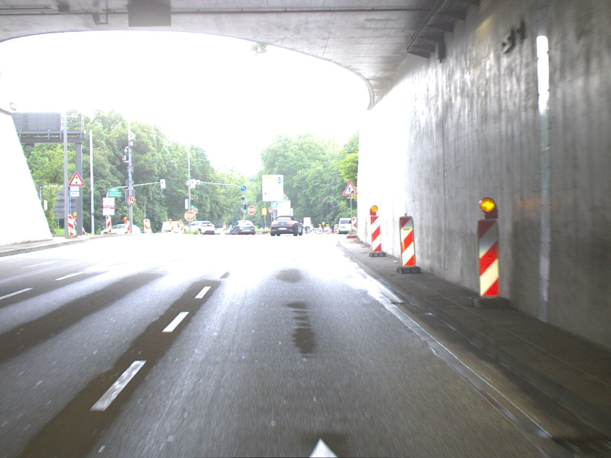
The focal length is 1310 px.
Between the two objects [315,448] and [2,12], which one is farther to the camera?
[2,12]

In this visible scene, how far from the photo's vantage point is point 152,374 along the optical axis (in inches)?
462

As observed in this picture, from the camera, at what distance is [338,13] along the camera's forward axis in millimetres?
24798

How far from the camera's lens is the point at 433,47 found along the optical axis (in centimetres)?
2626

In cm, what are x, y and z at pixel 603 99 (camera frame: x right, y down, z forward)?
(291, -126, 1284)

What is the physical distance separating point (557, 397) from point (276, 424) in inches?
95.6

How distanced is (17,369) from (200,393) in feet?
8.06

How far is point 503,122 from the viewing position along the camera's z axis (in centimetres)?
1868

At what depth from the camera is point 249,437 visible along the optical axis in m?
8.59

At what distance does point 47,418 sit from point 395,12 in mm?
16659

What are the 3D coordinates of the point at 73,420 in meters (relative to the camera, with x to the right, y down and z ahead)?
(-1.64, 1.35, 9.23)

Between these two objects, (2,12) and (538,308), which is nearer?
(538,308)

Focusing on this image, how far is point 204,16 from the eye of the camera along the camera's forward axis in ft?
81.1

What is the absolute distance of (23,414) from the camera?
9576 millimetres

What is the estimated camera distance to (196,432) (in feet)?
28.8

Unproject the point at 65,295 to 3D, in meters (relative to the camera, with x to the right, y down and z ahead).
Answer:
(-3.98, 1.11, 21.67)

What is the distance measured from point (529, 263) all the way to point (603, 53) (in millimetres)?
4789

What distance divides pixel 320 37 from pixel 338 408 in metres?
19.6

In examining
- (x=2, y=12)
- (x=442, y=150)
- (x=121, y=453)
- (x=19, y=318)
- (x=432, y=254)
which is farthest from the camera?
(x=432, y=254)

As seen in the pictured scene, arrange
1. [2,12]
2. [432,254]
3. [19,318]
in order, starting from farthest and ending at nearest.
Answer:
1. [432,254]
2. [2,12]
3. [19,318]

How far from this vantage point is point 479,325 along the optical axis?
14874 mm

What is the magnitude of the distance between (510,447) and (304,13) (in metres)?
17.4

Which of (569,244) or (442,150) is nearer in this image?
(569,244)
